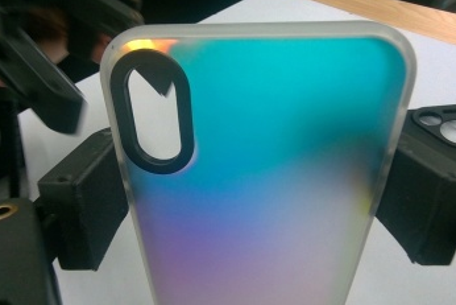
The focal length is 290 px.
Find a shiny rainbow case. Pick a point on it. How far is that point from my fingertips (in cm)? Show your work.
Where the fingertips would meet: at (246, 163), depth ≈ 11.2 cm
Shiny rainbow case: at (261, 172), depth ≈ 7.5 cm
Ahead = object depth − fingertip depth = 7.5 − 11.2 = -3.7 cm
Right of the fingertips ≈ 0.1 cm
Down from the fingertips ≈ 0.0 cm
Total distance = √(ahead² + right² + down²) = √((-3.7)² + 0.1² + 0.0²) = 3.7 cm
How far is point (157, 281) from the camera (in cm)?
9.8
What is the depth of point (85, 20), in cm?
16.6
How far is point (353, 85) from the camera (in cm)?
6.6
